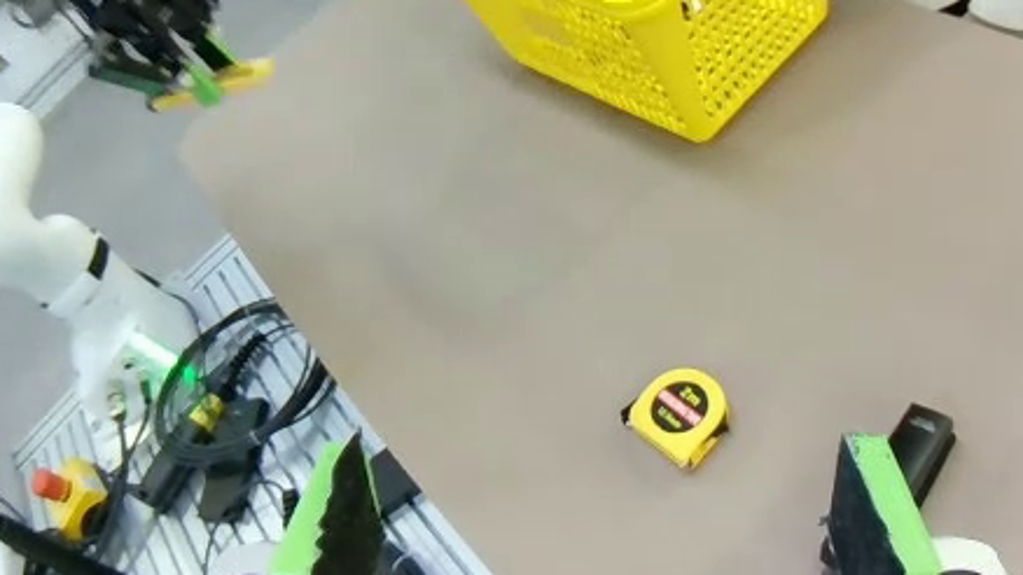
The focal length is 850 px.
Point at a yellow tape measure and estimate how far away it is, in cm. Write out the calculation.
Pixel: (676, 417)
Edges: (654, 444), (717, 382)
Size in the image = sqrt((717 - 654)^2 + (444 - 382)^2) = 88 px
Real size ≈ 5.8 cm
Depth = focal length * real size / size in the image = 850 * 5.8 / 88 = 56.0 cm
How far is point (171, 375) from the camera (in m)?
0.927
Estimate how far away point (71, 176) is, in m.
3.267
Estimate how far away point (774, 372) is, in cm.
55.4
